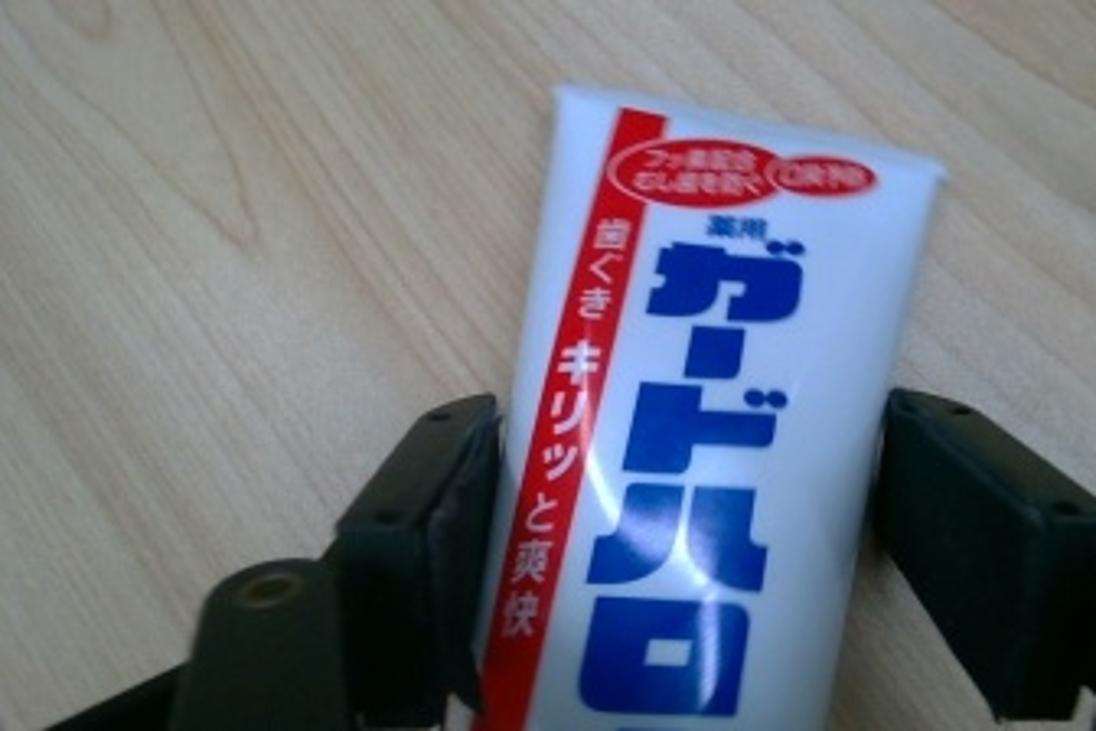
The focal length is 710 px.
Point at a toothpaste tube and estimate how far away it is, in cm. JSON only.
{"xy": [712, 474], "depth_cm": 8.1}
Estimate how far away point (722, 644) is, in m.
0.078
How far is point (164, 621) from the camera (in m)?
0.107
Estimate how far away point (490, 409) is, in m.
0.089
